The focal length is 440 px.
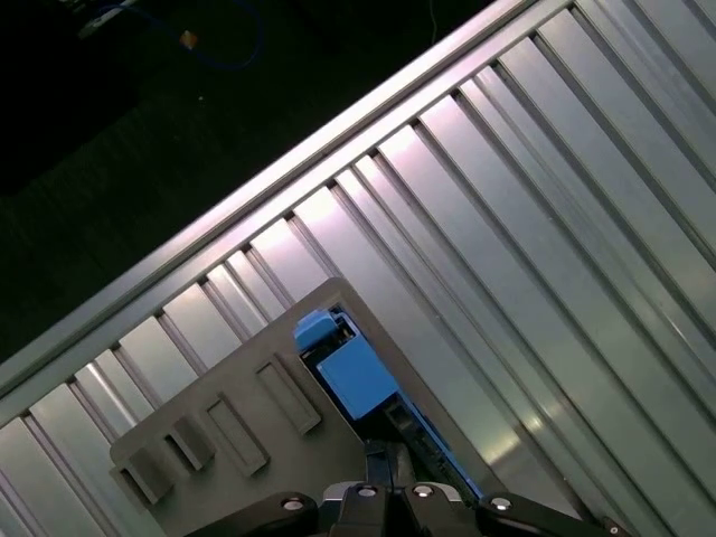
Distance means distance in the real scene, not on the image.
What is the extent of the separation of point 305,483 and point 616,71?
0.393 m

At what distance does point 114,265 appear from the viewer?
3.741 ft

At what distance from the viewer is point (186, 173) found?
3.811ft

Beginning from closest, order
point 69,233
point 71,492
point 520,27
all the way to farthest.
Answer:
point 71,492 < point 520,27 < point 69,233

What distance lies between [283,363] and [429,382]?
107mm

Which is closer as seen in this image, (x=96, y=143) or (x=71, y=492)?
(x=71, y=492)

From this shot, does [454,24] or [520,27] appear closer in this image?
[520,27]

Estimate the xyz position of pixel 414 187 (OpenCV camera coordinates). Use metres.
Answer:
(0.042, -0.066, 0.336)

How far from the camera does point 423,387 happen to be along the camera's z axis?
322 millimetres

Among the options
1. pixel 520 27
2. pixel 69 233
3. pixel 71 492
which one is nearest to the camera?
pixel 71 492

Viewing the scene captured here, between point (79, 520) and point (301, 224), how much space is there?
26.4 centimetres

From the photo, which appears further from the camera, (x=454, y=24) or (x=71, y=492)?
(x=454, y=24)

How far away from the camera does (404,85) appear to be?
13.30 inches

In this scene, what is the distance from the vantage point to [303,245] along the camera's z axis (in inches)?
12.99

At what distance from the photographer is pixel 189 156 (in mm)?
1166

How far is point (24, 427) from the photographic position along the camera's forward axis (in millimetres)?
313

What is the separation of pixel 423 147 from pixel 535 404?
21.1cm

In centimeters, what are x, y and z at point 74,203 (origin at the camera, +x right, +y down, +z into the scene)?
(-74.7, -18.7, 115.1)

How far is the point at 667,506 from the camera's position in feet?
1.070

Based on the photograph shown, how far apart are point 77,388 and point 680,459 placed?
0.451m

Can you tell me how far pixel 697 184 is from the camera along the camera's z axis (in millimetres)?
341

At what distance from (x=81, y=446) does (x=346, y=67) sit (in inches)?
44.13

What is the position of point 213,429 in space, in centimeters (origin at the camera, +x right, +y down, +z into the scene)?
(-10.0, 10.6, 30.2)
